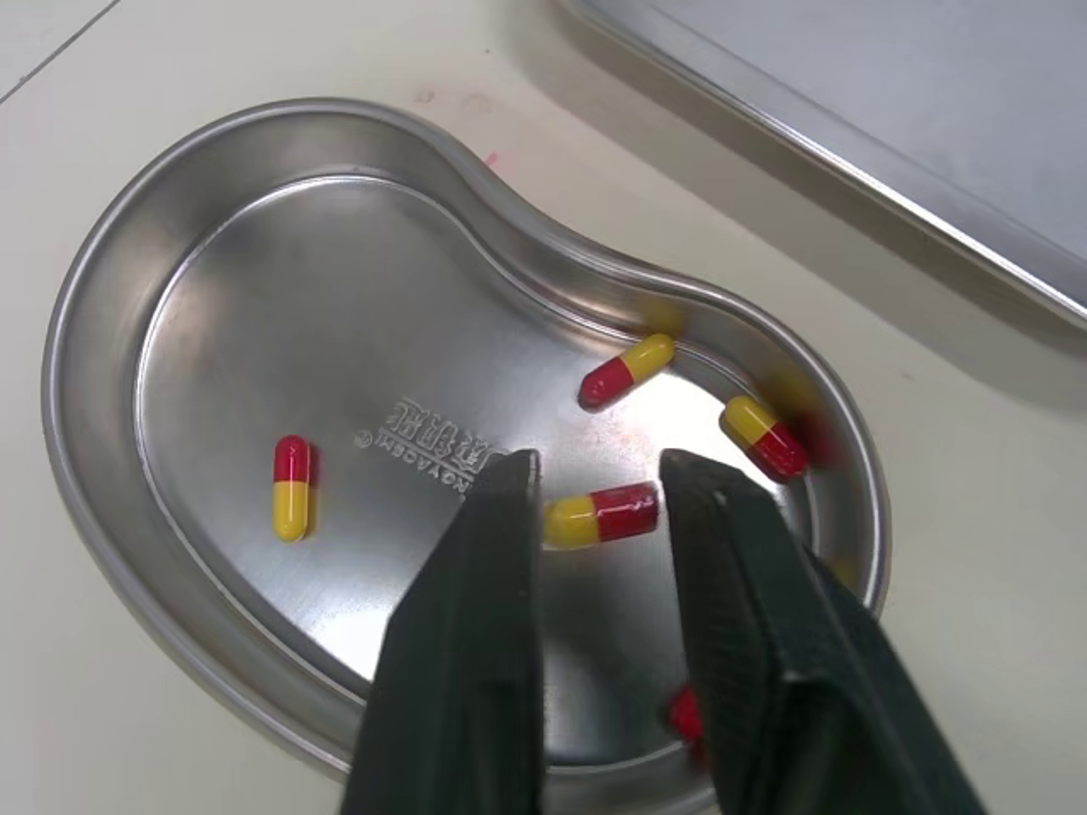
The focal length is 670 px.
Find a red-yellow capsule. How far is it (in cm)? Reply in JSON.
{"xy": [292, 450], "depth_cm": 14.6}
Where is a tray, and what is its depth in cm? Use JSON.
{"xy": [318, 272], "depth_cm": 16.1}
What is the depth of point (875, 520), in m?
0.118
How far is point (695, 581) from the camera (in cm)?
8.1
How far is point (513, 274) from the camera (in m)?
0.155
